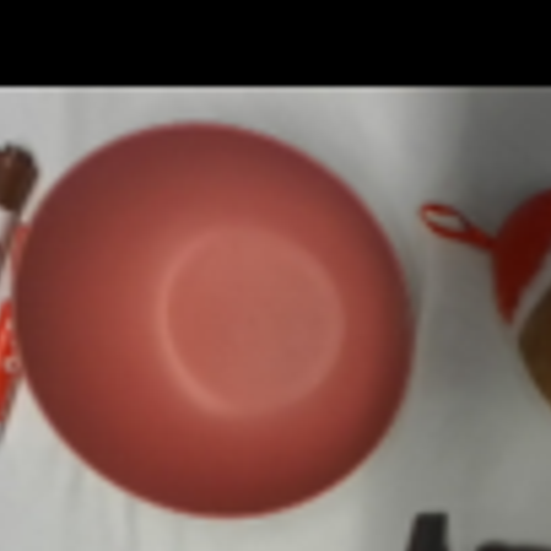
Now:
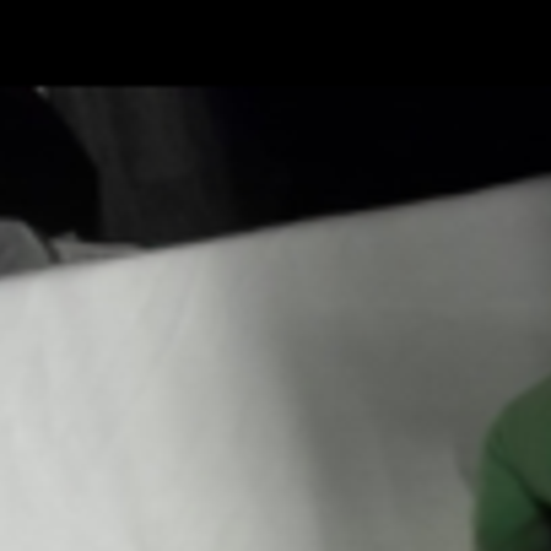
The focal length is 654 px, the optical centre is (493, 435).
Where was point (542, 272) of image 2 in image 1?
out of view
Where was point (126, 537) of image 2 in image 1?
out of view
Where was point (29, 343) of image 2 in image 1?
out of view
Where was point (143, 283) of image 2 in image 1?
out of view
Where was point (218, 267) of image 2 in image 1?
out of view
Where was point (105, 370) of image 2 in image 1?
out of view
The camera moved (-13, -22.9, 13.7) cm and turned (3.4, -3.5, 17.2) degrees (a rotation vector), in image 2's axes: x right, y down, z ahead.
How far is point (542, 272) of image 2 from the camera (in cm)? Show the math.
Same point in image 1: out of view, so can't triangulate
Depth ≈ 18.1 cm
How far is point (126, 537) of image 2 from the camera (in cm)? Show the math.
Same point in image 1: out of view, so can't triangulate
Depth ≈ 18.5 cm
